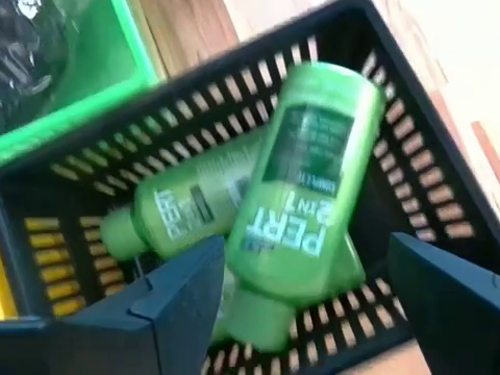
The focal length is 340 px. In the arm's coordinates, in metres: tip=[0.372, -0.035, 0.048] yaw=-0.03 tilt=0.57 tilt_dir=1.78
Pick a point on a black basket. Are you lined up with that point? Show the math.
Black basket: pixel (430, 156)
Going straight down, the gripper lands at: (313, 243)
Gap right in the picture ≈ 0.041 m
Gap up in the picture ≈ 0.029 m
Picture right, in the arm's axes = (cos(yaw), sin(yaw)) = (cos(-0.03), sin(-0.03)) = (1.000, -0.030)
Picture up, in the arm's axes = (-sin(yaw), cos(yaw)) = (0.030, 1.000)
Move = gap right * picture right + gap up * picture up = 0.041 * (1.000, -0.030) + 0.029 * (0.030, 1.000) = (0.042, 0.028) m
New position = tip + move = (0.372, -0.035) + (0.042, 0.028) = (0.414, -0.007) m
Length of the move = sqrt(0.042^2 + 0.028^2) = 0.050 m
Lined up (within 0.02 m)? 0.050 >= 0.02, so no
